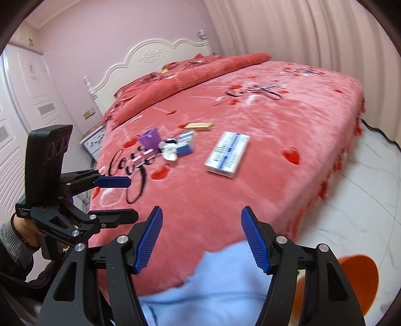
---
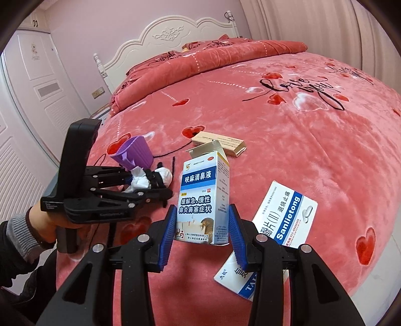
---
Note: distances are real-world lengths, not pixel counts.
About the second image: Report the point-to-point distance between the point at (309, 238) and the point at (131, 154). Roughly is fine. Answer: My estimate is 26 cm.
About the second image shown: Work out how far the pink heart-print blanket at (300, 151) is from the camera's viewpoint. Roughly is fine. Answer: That's 19 cm.
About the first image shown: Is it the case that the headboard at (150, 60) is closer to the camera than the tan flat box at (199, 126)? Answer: nope
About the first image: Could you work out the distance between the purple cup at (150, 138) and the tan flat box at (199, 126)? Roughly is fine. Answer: Just about 15 cm.
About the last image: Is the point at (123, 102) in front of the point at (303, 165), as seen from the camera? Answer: nope
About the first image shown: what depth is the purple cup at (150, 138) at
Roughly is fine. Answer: It's about 42 cm away.
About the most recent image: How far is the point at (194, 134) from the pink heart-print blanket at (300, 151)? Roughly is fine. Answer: Approximately 20 cm.
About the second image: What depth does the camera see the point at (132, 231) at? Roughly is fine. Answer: Its depth is about 19 cm.
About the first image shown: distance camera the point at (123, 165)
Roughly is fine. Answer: The camera is 45 cm from the point at (123, 165).
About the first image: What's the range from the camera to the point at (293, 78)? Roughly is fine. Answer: 65 cm from the camera.
